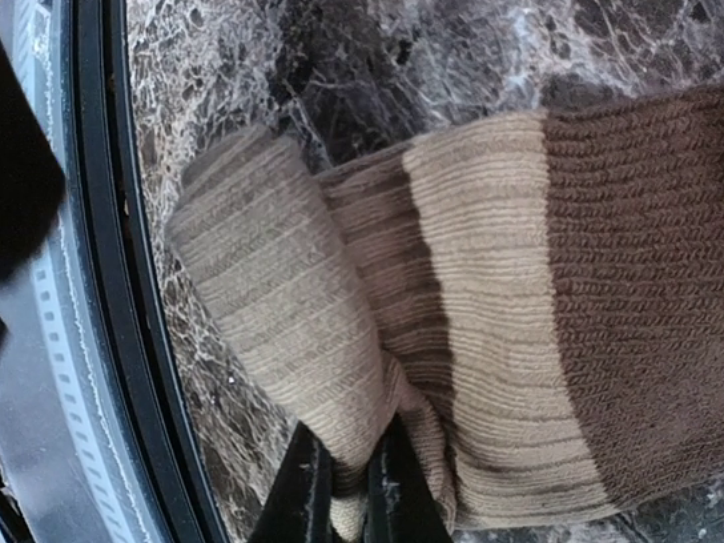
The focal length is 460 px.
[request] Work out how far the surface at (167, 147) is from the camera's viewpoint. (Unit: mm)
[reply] 127
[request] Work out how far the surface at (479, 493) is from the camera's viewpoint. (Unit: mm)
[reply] 83
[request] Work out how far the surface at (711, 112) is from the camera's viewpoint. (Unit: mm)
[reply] 54
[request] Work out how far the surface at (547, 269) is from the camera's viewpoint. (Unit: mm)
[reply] 68
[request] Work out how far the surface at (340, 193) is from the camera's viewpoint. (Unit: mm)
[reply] 88
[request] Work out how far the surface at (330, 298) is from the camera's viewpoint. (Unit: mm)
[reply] 74
